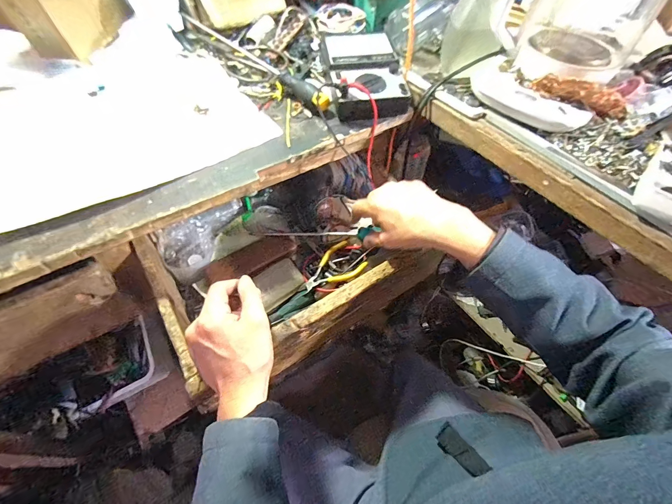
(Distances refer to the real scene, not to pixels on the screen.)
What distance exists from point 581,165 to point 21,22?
0.82 meters

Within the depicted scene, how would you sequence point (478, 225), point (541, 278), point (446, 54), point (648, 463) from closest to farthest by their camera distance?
point (648, 463)
point (541, 278)
point (478, 225)
point (446, 54)

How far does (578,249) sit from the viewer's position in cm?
68.2

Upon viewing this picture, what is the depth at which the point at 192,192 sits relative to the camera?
0.39 m

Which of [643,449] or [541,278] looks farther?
[541,278]

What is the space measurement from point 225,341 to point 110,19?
2.027ft

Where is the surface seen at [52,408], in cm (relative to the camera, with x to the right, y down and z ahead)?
(-64.6, 35.6, 73.3)

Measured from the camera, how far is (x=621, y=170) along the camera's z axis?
39.2cm

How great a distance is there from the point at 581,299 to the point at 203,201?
43.2 centimetres

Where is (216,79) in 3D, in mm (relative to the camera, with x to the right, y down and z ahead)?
(-190, -275, 512)

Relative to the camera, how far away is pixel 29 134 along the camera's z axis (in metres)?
0.46

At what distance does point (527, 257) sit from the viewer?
1.135 feet

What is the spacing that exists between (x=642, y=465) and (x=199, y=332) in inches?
13.12

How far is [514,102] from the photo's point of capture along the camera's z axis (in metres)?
0.45

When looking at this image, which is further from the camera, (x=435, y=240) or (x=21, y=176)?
(x=21, y=176)

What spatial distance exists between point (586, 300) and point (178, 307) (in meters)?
0.49

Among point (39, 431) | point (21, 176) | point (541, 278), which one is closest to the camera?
point (541, 278)

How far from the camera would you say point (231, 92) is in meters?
0.50

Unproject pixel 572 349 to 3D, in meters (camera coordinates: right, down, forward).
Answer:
(0.248, 0.102, 0.338)

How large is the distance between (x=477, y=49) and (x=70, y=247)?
0.61 m

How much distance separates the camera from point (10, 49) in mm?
543

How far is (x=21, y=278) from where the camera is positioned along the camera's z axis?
1.087 ft

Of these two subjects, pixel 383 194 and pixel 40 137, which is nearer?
pixel 383 194
